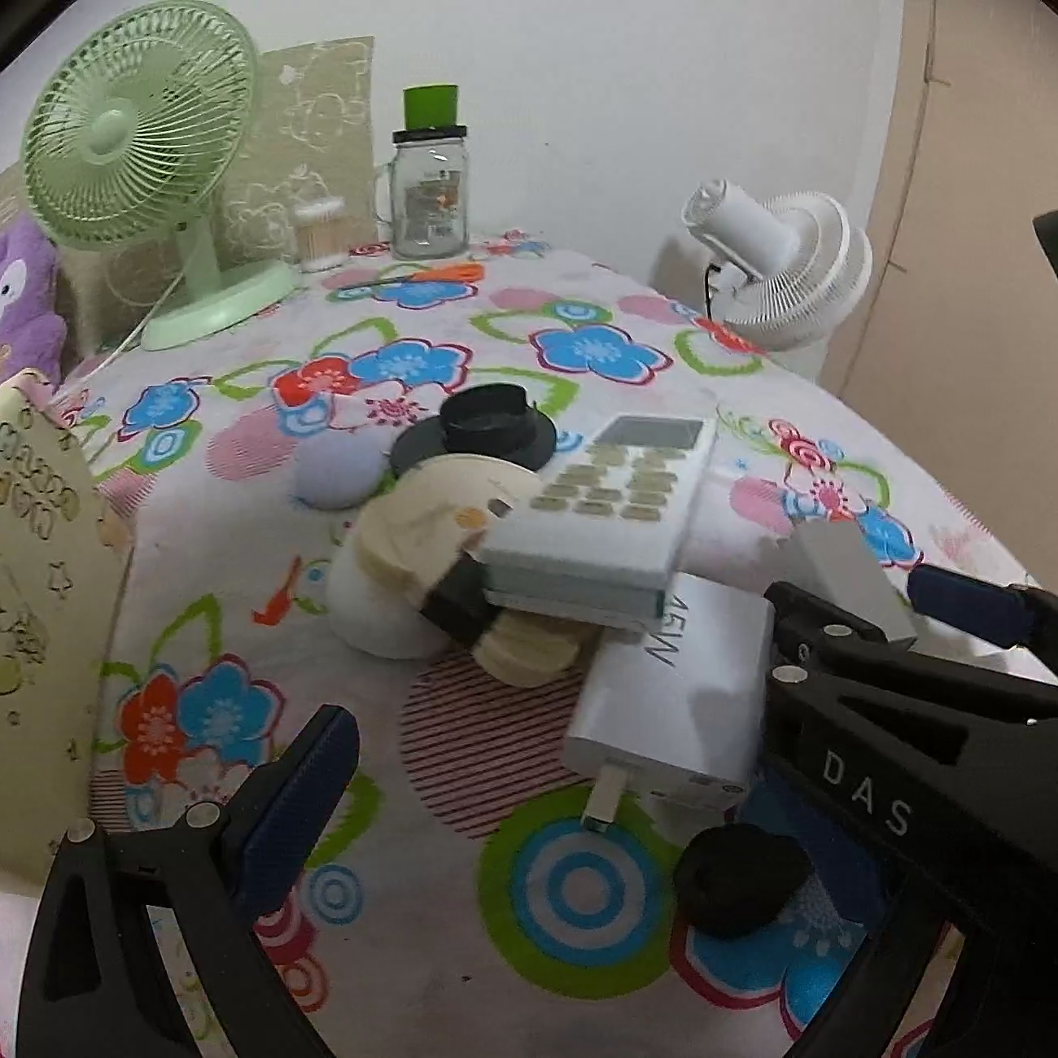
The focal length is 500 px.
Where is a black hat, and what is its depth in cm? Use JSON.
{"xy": [488, 424], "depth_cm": 20.0}
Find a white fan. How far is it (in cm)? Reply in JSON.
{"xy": [788, 260], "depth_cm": 55.4}
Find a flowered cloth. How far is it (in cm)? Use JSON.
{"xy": [470, 325], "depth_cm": 29.6}
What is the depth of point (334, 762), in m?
0.092
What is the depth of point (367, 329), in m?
0.293
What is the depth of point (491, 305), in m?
0.320
